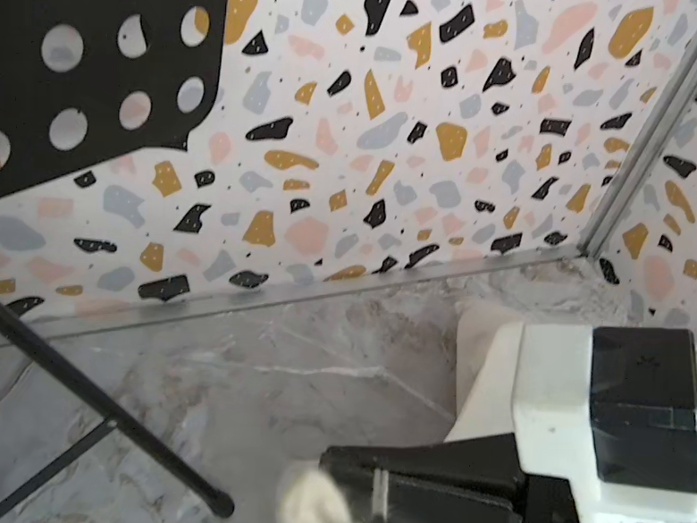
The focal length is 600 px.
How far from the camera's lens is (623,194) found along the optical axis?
2.934 feet

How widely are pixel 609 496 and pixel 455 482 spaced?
0.071 metres

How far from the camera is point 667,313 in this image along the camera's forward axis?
2.879 ft

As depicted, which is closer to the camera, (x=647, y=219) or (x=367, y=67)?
(x=367, y=67)

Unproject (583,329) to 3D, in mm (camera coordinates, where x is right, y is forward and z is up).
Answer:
(63, 161, -17)

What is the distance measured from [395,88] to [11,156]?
41.5 centimetres

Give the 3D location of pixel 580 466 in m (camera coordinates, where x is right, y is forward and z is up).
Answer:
(0.060, 0.157, -0.049)

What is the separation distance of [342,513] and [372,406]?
576 millimetres

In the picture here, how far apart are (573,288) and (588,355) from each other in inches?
29.57

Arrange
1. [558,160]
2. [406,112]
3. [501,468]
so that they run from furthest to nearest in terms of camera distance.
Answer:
[558,160] → [406,112] → [501,468]

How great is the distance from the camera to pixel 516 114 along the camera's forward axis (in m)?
0.731

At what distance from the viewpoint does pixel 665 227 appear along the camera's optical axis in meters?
0.861

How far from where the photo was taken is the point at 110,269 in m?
0.651

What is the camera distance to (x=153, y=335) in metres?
0.662

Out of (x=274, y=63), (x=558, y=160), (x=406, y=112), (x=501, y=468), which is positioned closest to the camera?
(x=501, y=468)

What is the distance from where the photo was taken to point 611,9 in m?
0.673

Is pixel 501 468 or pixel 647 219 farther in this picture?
pixel 647 219

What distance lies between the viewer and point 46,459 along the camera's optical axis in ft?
1.807

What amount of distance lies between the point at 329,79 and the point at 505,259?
0.419 m

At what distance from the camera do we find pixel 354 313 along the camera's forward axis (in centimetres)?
74.6

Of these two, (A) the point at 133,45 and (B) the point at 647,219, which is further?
(B) the point at 647,219

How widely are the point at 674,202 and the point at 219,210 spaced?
0.634m

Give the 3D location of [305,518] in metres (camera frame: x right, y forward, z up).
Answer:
(-0.007, 0.097, -0.037)
